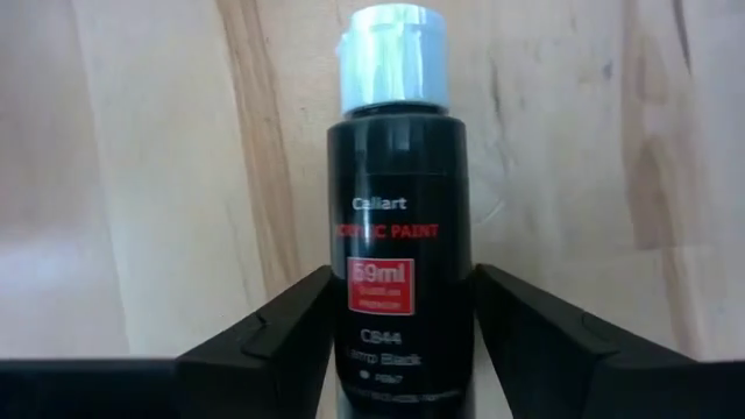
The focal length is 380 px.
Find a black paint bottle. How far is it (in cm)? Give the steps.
Pixel: (397, 141)
Endpoints: (331, 215), (468, 209)
Apparent size = √((468 − 331)² + (215 − 209)²) = 137 px
Real size ≈ 3.1 cm
Depth = focal length × real size / apparent size = 380 × 3.1 / 137 = 8.6 cm
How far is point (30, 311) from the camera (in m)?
0.102
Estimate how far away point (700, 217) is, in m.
0.101
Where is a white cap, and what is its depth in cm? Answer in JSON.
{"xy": [391, 51], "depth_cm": 8.0}
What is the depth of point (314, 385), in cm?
8.1
